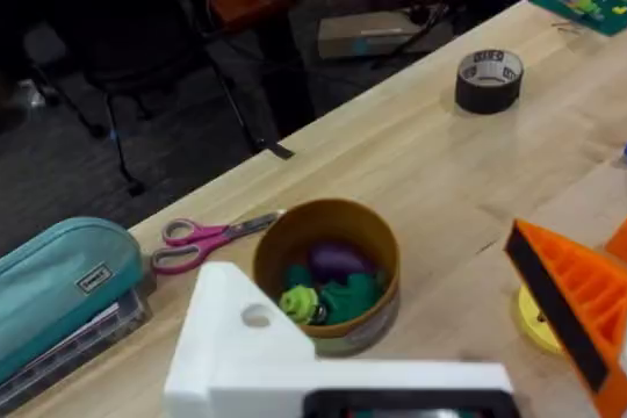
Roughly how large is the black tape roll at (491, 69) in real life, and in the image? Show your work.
Physical size ≈ 9.4 cm
Edge pixels: (489, 50), (489, 113)
Apparent size = 113 − 50 = 63 px
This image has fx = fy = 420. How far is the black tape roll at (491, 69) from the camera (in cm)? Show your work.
Distance = focal length × physical size / apparent size = 420 × 9.4 / 63 = 62.7 cm
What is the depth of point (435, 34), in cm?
213.1
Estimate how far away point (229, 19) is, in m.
1.162
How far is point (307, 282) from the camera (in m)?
0.454
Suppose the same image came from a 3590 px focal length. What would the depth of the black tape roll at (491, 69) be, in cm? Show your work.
Distance = focal length × physical size / apparent size = 3590 × 9.4 / 63 = 535.7 cm
